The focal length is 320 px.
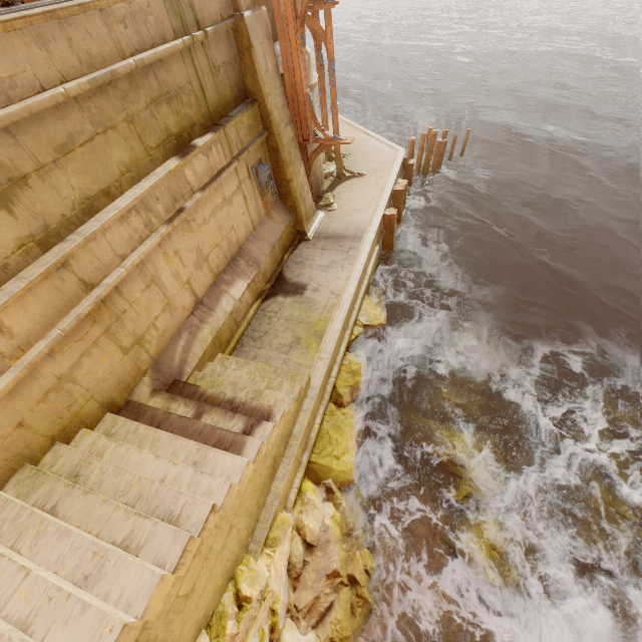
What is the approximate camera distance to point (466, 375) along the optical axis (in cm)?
860

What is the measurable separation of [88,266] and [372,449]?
697 cm

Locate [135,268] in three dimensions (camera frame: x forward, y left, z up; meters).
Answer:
(5.35, 3.08, 0.88)

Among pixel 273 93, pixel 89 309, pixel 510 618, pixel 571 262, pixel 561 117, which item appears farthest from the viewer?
pixel 561 117

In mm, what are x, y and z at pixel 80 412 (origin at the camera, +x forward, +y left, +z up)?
(4863, 3640, -1391)

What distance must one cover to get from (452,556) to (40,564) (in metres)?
6.41

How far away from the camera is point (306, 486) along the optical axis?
658 centimetres

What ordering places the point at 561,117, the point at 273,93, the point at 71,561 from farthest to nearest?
the point at 561,117
the point at 273,93
the point at 71,561

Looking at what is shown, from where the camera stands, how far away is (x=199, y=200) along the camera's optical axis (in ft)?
20.6

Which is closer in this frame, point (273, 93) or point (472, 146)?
point (273, 93)

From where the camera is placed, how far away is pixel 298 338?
25.3ft

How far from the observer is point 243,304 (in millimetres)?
7980

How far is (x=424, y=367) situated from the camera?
31.4ft

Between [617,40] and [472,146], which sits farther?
[617,40]

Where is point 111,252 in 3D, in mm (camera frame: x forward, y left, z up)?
(4895, 3189, 1048)

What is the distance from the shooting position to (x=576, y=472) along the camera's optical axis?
6.89 metres

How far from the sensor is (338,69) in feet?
106

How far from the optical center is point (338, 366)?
7848mm

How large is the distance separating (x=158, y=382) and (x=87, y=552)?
10.1 feet

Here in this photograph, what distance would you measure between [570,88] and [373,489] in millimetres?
29925

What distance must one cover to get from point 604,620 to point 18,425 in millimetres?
9496

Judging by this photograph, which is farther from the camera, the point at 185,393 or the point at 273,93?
the point at 273,93

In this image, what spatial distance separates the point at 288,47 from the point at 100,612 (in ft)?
34.6
